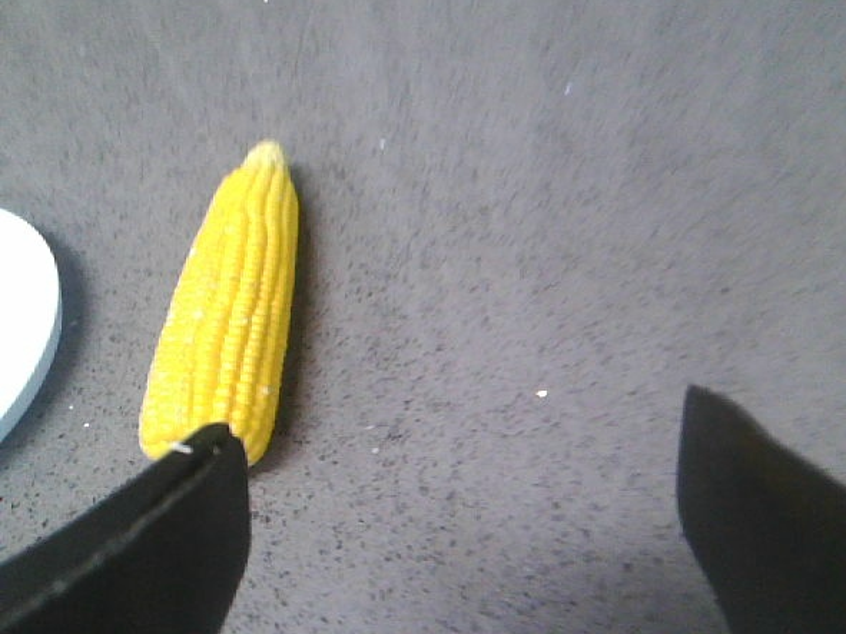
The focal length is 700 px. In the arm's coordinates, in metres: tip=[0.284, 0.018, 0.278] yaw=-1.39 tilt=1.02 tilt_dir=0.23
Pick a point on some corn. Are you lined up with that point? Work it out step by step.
Corn: at (218, 362)
Going straight down, the gripper lands: below the picture
Offset right in the picture ~ -0.108 m
Offset up in the picture ~ 0.098 m
Picture right, in the arm's axes = (cos(yaw), sin(yaw)) = (cos(-1.39), sin(-1.39)) = (0.180, -0.984)
Picture up, in the arm's axes = (-sin(yaw), cos(yaw)) = (0.984, 0.180)
Move = offset right * picture right + offset up * picture up = -0.108 * (0.180, -0.984) + 0.098 * (0.984, 0.180) = (0.077, 0.124) m
Target = tip + move = (0.284, 0.018) + (0.077, 0.124) = (0.361, 0.142) m
Distance to move = sqrt(0.077**2 + 0.124**2) = 0.146 m
Lined up (within 0.02 m)? 0.146 >= 0.02, so no
